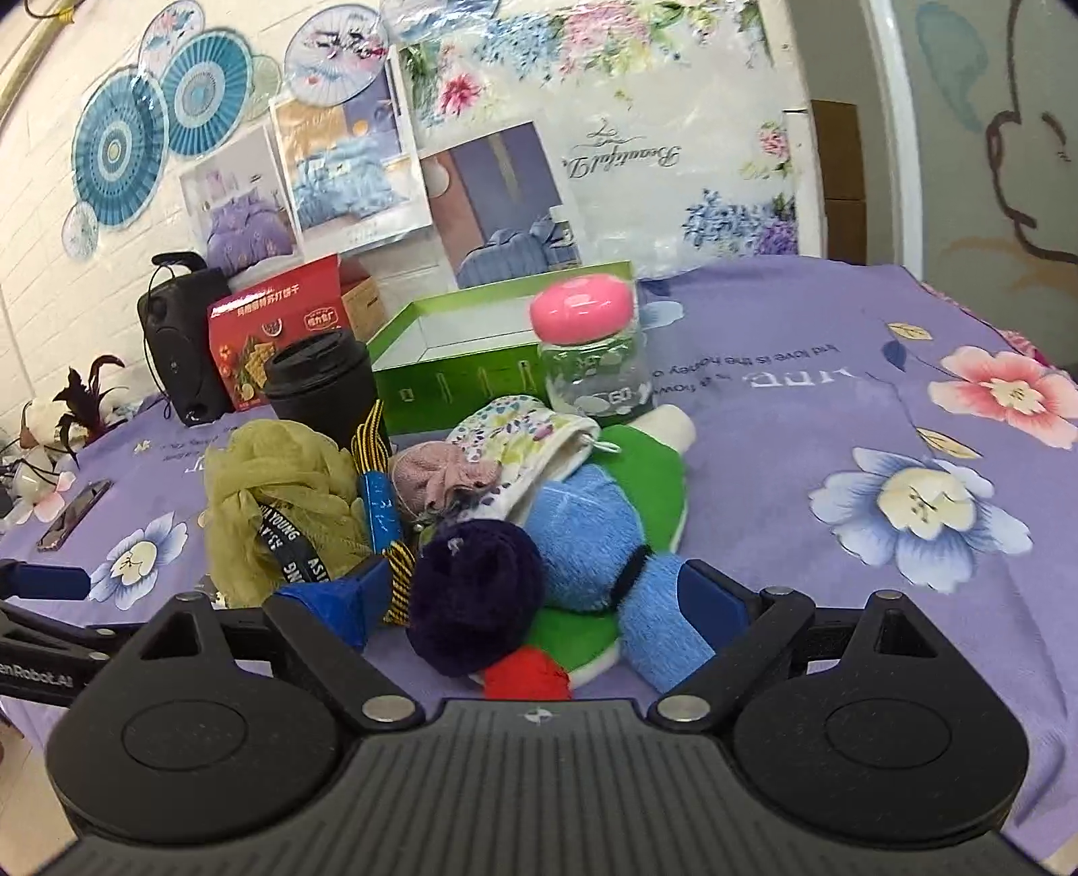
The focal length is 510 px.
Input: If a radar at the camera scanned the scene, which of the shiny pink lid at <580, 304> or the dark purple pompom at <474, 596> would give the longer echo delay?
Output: the shiny pink lid
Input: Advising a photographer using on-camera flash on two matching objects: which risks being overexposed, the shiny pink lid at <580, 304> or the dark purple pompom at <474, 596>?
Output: the dark purple pompom
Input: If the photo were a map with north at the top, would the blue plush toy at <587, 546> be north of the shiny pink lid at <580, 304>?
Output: no
